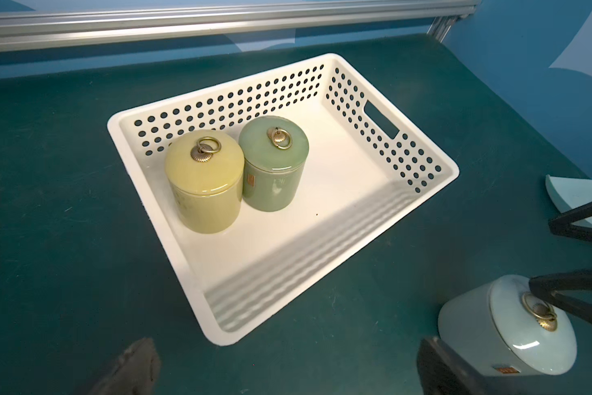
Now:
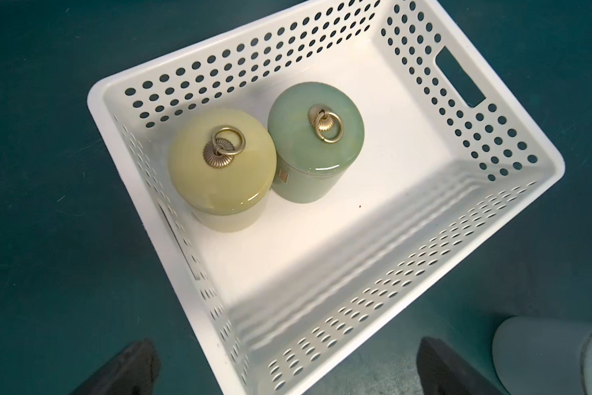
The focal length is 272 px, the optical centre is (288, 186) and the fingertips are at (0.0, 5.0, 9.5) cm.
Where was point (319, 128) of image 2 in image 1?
[275, 140]
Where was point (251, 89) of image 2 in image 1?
[229, 132]
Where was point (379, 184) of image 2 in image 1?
[332, 198]
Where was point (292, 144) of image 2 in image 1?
[255, 151]
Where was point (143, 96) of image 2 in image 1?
[147, 128]
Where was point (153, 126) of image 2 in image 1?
[151, 155]
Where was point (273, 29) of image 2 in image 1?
[243, 87]
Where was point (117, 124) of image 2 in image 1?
[129, 143]
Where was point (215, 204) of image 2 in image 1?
[199, 187]
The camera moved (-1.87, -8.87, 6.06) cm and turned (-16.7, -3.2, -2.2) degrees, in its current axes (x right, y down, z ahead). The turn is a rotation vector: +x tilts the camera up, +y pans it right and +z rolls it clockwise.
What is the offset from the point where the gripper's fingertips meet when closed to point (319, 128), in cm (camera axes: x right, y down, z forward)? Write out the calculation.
In image 1: (275, 140)
Lens distortion: small
Corrected for the turn = (275, 140) rotated by (16.7, 3.2, 2.2) degrees = (293, 51)
Parallax in y = 51 − 128 = -77 px
Pixels from centre = 51 − 186 = -135 px
Depth = (focal length × move down − pixels from centre × move ahead) ÷ parallax = (272 × (-8.87) − (-135) × 6.06) ÷ (-77) = (-2412.64 − (-818.1)) ÷ (-77) = -1594.54 ÷ (-77) = 20.7 cm
Right of the camera ≈ 2.4 cm
Down from the camera ≈ -4.1 cm
Offset = (right, down, depth) − fingertips = (2.4, -4.1, 20.7) − (0.0, 5.0, 9.5) = (2.4, -9.1, 11.2) cm
Would closing now pinch that exact spot? no
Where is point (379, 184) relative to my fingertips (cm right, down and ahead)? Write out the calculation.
In image 1: (332, 198)
Lens distortion: small
Corrected for the turn = (332, 198) rotated by (16.7, 3.2, 2.2) degrees = (350, 119)
Parallax in y = 119 − 184 = -65 px
Pixels from centre = 119 − 186 = -67 px
Depth = (focal length × move down − pixels from centre × move ahead) ÷ parallax = (272 × (-8.87) − (-67) × 6.06) ÷ (-65) = (-2412.64 − (-406.02)) ÷ (-65) = -2006.62 ÷ (-65) = 30.9 cm
Right of the camera = (x − centre x) × depth ÷ focal length = (379 − 288) × 30.9 ÷ 272 = 10.3 cm
Down from the camera = (y − centre y) × depth ÷ focal length = (184 − 186) × 30.9 ÷ 272 = -0.2 cm
Offset = (right, down, depth) − fingertips = (10.3, -0.2, 30.9) − (0.0, 5.0, 9.5) = (10.3, -5.2, 21.4) cm
Would closing now pinch that exact spot? no
